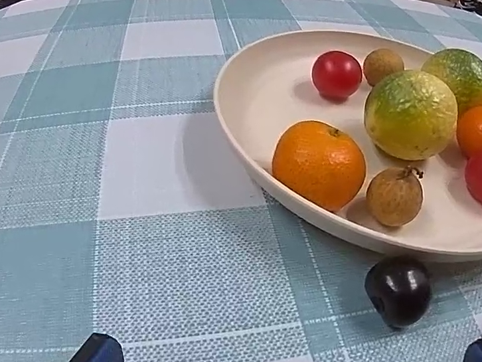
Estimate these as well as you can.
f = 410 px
Query: Is the right half of the image free of the dark plum?
Result: No.
Query: Which direction, right or left, would a camera pan that heads toward the dark plum?
Result: Right.
